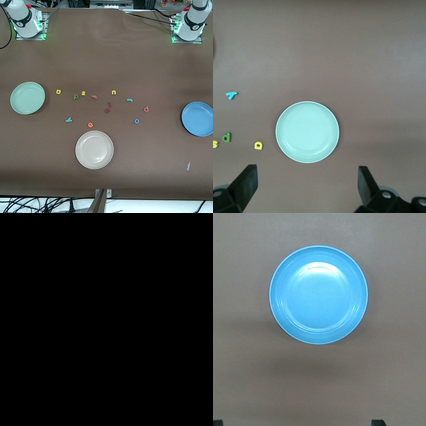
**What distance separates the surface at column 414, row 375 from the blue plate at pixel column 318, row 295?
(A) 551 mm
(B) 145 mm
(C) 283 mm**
C

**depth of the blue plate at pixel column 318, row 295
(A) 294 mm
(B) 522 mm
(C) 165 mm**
B

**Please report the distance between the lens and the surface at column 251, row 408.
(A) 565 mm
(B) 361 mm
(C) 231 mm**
A

